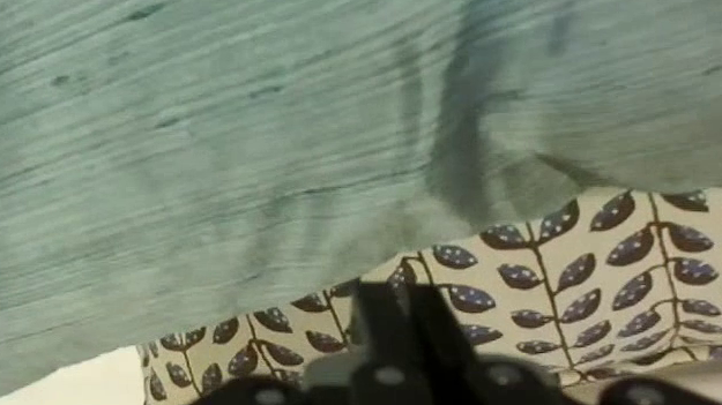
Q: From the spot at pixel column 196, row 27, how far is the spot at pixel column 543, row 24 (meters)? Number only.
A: 0.080
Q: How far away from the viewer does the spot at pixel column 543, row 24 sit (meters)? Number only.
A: 0.195
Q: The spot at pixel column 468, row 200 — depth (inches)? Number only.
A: 8.6
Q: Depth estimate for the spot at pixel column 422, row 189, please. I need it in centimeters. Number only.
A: 21.3
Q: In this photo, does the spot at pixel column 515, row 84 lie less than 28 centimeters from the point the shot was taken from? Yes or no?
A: Yes
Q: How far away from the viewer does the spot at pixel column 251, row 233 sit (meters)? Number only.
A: 0.226
